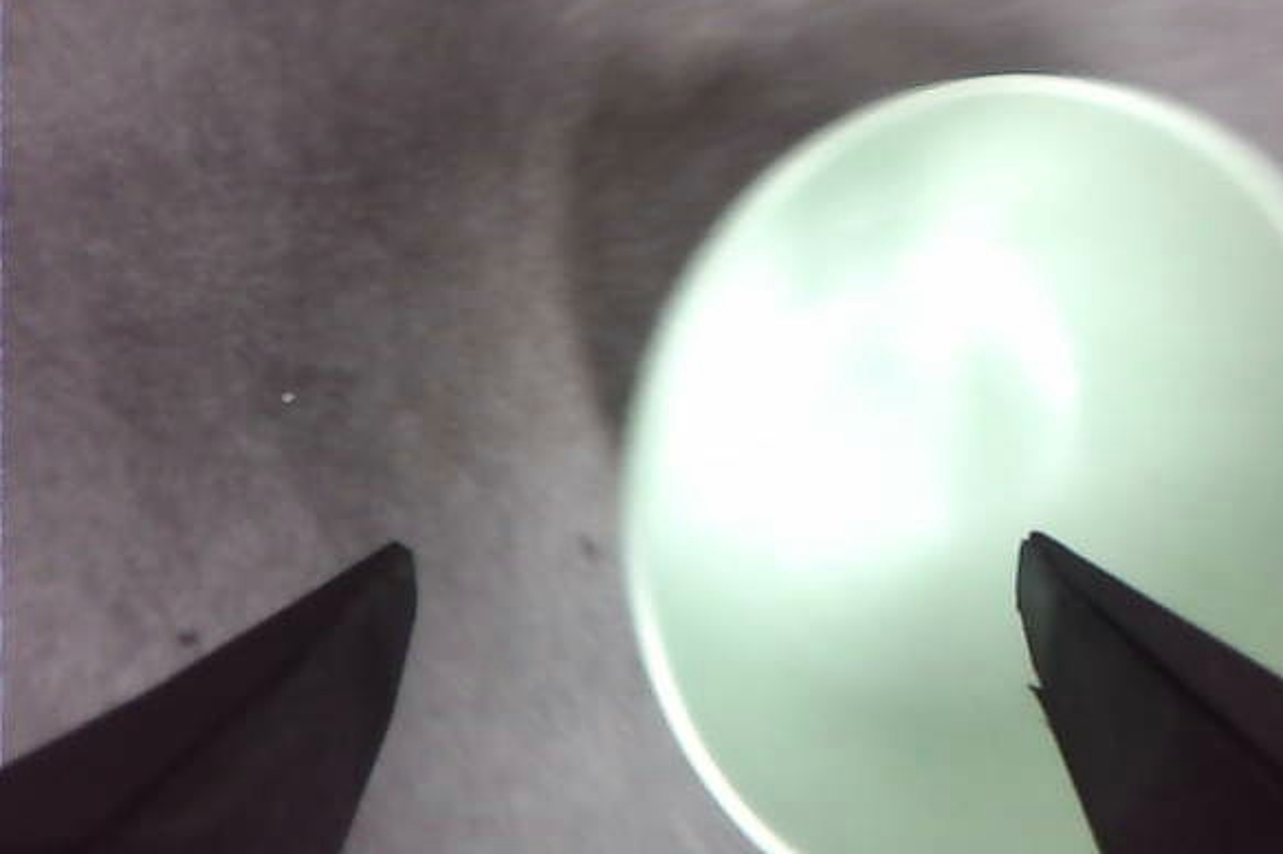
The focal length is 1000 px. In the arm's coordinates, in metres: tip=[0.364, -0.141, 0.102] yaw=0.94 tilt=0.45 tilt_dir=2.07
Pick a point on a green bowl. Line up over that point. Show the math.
Green bowl: at (1015, 304)
Spot straight below the gripper: (685, 528)
Offset right in the picture ≈ 0.072 m
Offset up in the picture ≈ 0.037 m
Picture right, in the arm's axes = (cos(yaw), sin(yaw)) = (cos(0.94), sin(0.94)) = (0.590, 0.808)
Picture up, in the arm's axes = (-sin(yaw), cos(yaw)) = (-0.808, 0.590)
Move = offset right × picture right + offset up × picture up = 0.072 × (0.590, 0.808) + 0.037 × (-0.808, 0.590) = (0.013, 0.080) m
New position = tip + move = (0.364, -0.141) + (0.013, 0.080) = (0.377, -0.061) m
Length of the move = √(0.013² + 0.080²) = 0.081 m
Lined up already (within 0.02 m)? 0.081 ≥ 0.02, so no
